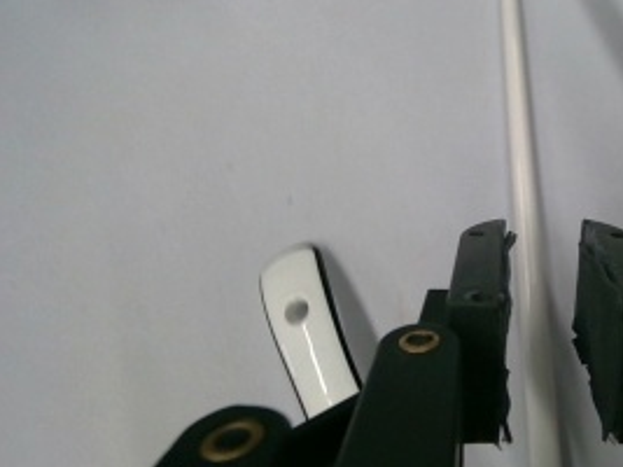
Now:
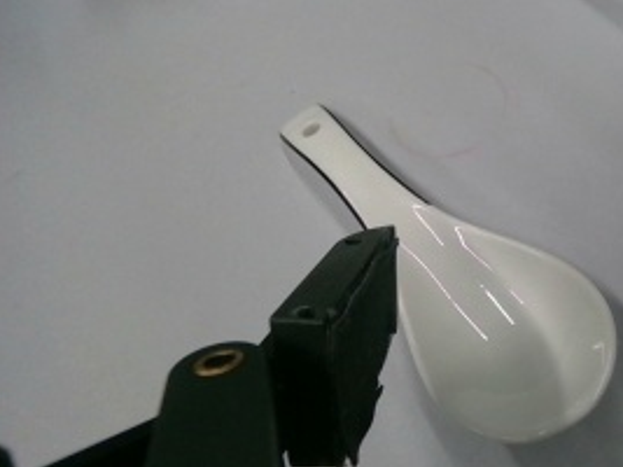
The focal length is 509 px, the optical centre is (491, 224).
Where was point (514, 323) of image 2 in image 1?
out of view
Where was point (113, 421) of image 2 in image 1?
out of view
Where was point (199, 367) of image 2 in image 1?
on the gripper
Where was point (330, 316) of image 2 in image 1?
on the gripper
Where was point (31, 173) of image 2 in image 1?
out of view
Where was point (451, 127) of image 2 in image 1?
hidden
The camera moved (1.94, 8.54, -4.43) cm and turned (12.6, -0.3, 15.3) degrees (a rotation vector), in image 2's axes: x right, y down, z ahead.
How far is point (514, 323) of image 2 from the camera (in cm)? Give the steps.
Match in image 1: out of view, so can't triangulate
Depth by eye ≈ 10.4 cm
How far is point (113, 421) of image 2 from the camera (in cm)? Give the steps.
Match in image 1: out of view, so can't triangulate
Depth by eye ≈ 13.7 cm
